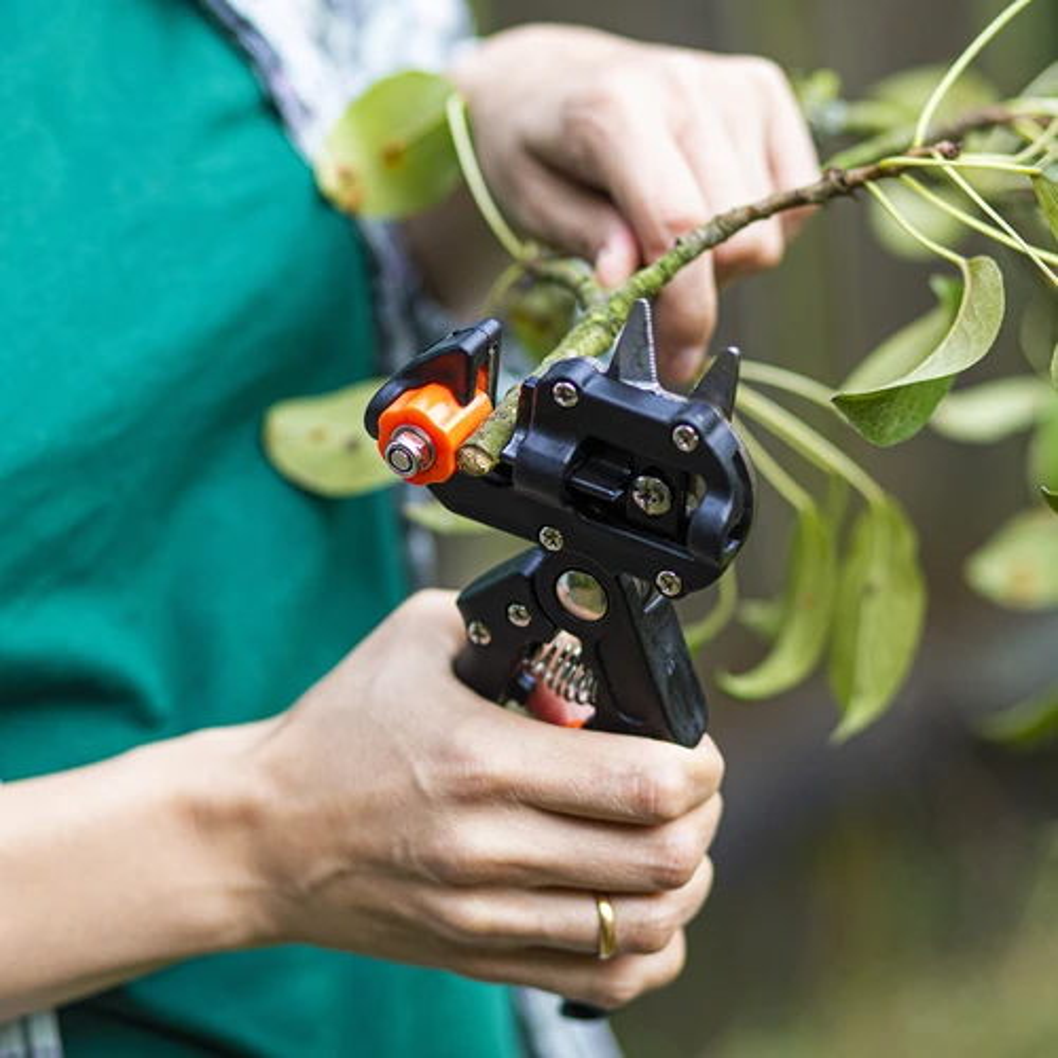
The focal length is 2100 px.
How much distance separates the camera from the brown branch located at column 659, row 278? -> approximately 23.0 inches
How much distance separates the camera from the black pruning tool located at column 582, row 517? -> approximately 20.9 inches
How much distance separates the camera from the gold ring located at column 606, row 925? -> approximately 24.0 inches
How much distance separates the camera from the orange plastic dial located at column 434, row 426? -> approximately 20.7 inches
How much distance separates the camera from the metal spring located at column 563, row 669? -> approximately 23.6 inches
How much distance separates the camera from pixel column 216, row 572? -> approximately 30.4 inches
